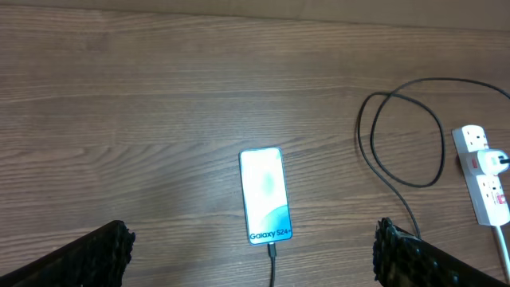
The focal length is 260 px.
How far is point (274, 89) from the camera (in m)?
0.501
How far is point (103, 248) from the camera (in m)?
0.081
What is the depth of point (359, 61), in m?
0.557
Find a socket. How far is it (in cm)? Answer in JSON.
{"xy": [470, 138], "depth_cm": 54.2}
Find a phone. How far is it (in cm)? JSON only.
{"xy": [260, 162], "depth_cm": 45.5}
